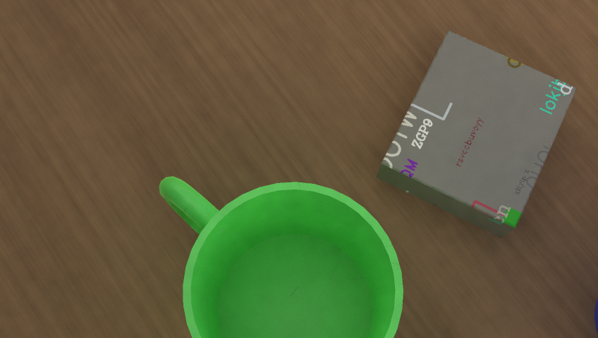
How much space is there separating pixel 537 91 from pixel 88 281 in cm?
24.5

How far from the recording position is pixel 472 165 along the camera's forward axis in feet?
1.17

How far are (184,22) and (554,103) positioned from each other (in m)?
0.20

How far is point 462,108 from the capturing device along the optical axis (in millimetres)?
363

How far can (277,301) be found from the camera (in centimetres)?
36.0

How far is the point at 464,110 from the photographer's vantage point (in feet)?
1.19

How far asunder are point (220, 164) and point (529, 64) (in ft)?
0.58

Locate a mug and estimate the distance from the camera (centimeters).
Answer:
[287,265], 36.5 centimeters

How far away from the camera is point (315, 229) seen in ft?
1.16

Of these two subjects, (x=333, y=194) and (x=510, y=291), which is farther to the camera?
(x=510, y=291)

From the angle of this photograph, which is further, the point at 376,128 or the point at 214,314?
the point at 376,128

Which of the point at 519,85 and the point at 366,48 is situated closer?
the point at 519,85

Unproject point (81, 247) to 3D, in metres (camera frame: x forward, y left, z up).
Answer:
(0.372, 0.111, -0.040)

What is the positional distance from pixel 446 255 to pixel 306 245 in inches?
2.80

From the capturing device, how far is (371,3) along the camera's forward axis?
41.0 cm

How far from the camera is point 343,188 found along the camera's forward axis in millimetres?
380

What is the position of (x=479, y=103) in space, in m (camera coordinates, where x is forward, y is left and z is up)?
(0.364, -0.090, 0.033)

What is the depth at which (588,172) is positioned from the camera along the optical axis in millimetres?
382
